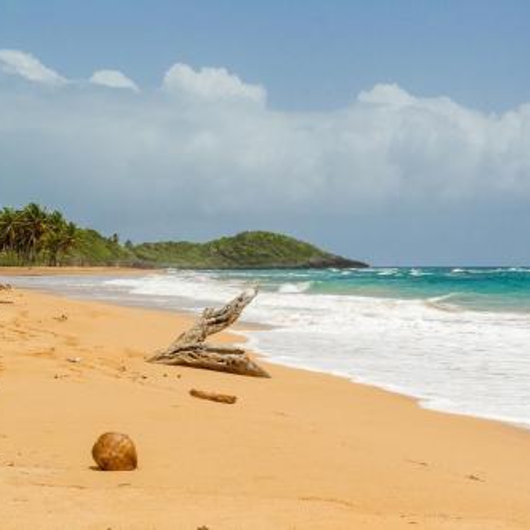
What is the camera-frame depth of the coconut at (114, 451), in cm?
538.3
